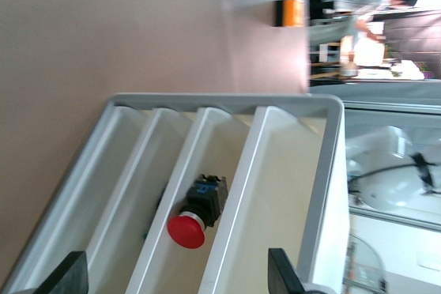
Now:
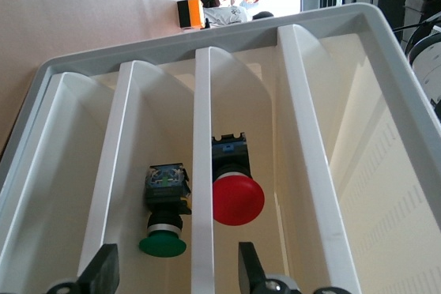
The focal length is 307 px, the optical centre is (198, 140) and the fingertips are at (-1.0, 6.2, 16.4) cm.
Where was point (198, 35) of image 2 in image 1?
[206, 98]
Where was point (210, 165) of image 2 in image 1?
[170, 204]
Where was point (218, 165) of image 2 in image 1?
[190, 202]
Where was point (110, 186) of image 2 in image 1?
[119, 197]
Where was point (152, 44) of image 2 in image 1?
[174, 98]
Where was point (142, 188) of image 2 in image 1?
[156, 195]
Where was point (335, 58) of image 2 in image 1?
[312, 133]
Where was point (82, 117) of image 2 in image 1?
[132, 135]
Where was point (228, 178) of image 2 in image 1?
[183, 217]
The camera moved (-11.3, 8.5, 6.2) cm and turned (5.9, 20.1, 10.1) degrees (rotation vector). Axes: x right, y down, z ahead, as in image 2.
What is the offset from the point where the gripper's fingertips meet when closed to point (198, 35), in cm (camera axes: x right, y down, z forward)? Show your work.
Match in image 1: (206, 98)
Lens distortion: small
Corrected for the turn = (206, 98) rotated by (-5.9, -20.1, -10.1) degrees = (90, 138)
Shift in x = 90 − 198 = -108 px
Pixels from centre = 90 − 198 = -108 px
Depth = (focal length × move right − pixels from centre × move ahead) ÷ shift = (307 × (-11.3) − (-108) × 6.2) ÷ (-108) = (-3469.1 − (-669.6)) ÷ (-108) = -2799.5 ÷ (-108) = 25.9 cm
Right of the camera = (x − centre x) × depth ÷ focal length = (198 − 198) × 25.9 ÷ 307 = 0.0 cm
Down from the camera = (y − centre y) × depth ÷ focal length = (35 − 140) × 25.9 ÷ 307 = -8.9 cm
From the fingertips = (right, down, depth) − fingertips = (0.0, -8.9, 25.9) − (-1.0, 6.2, 16.4) = (1.0, -15.1, 9.5) cm
If I closed now, would that point be between the fingertips? no
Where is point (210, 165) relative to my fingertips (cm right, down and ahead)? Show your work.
Match in image 1: (170, 204)
Lens distortion: small
Corrected for the turn = (170, 204) rotated by (-5.9, -20.1, -10.1) degrees = (68, 261)
Shift in x = 68 − 210 = -142 px
Pixels from centre = 68 − 198 = -130 px
Depth = (focal length × move right − pixels from centre × move ahead) ÷ shift = (307 × (-11.3) − (-130) × 6.2) ÷ (-142) = (-3469.1 − (-806)) ÷ (-142) = -2663.1 ÷ (-142) = 18.8 cm
Right of the camera = (x − centre x) × depth ÷ focal length = (210 − 198) × 18.8 ÷ 307 = 0.7 cm
Down from the camera = (y − centre y) × depth ÷ focal length = (165 − 140) × 18.8 ÷ 307 = 1.5 cm
From the fingertips = (right, down, depth) − fingertips = (0.7, 1.5, 18.8) − (-1.0, 6.2, 16.4) = (1.7, -4.7, 2.4) cm
If I closed now, would that point be between the fingertips? no
